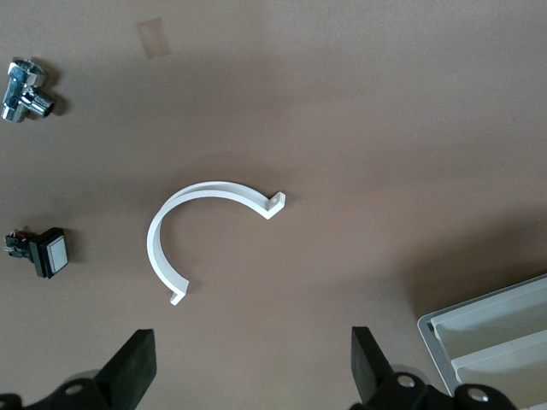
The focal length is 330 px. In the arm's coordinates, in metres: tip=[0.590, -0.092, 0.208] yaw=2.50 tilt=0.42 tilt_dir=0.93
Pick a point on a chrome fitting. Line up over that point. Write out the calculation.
Chrome fitting: at (23, 90)
Going straight down, the gripper lands at: (265, 168)
Error right in the image ≈ -0.215 m
Error up in the image ≈ 0.088 m
Image right, in the arm's axes = (cos(yaw), sin(yaw)) = (cos(2.50), sin(2.50)) = (-0.801, 0.598)
Image up, in the arm's axes = (-sin(yaw), cos(yaw)) = (-0.598, -0.801)
Move = error right * image right + error up * image up = -0.215 * (-0.801, 0.598) + 0.088 * (-0.598, -0.801) = (0.120, -0.199) m
Target = tip + move = (0.590, -0.092) + (0.120, -0.199) = (0.710, -0.291) m
Length of the move = sqrt(0.120^2 + (-0.199)^2) = 0.232 m
Already lined up (within 0.02 m)? 0.232 >= 0.02, so no
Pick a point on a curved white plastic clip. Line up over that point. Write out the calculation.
Curved white plastic clip: at (155, 243)
Going straight down, the gripper lands at: (265, 168)
Error right in the image ≈ -0.129 m
Error up in the image ≈ -0.084 m
Image right, in the arm's axes = (cos(yaw), sin(yaw)) = (cos(2.50), sin(2.50)) = (-0.801, 0.598)
Image up, in the arm's axes = (-sin(yaw), cos(yaw)) = (-0.598, -0.801)
Move = error right * image right + error up * image up = -0.129 * (-0.801, 0.598) + (-0.084) * (-0.598, -0.801) = (0.154, -0.010) m
Target = tip + move = (0.590, -0.092) + (0.154, -0.010) = (0.744, -0.102) m
Length of the move = sqrt(0.154^2 + (-0.010)^2) = 0.154 m
Already lined up (within 0.02 m)? 0.154 >= 0.02, so no
